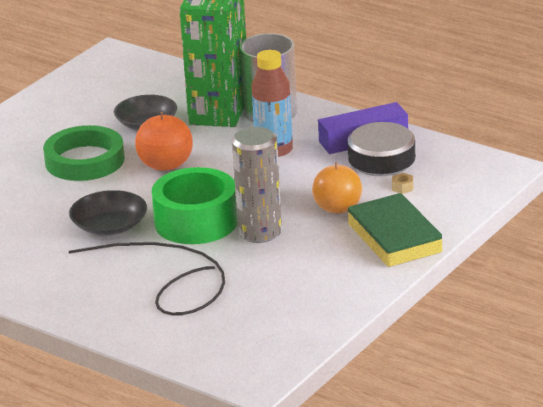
Give the 3D distance separating the block at pixel (350, 121) and the bowl at pixel (108, 212).

34 cm.

Give the 3D distance separating point (353, 97) and the sponge at pixel (394, 230).

183 cm.

Give the 3D distance separating point (407, 212) and point (165, 214).

29 cm.

Give the 3D distance separating point (36, 66) and point (255, 139).

208 cm.

Give the 3D distance separating point (421, 119) and point (58, 131).

158 cm.

distance camera point (353, 97)

445 cm.

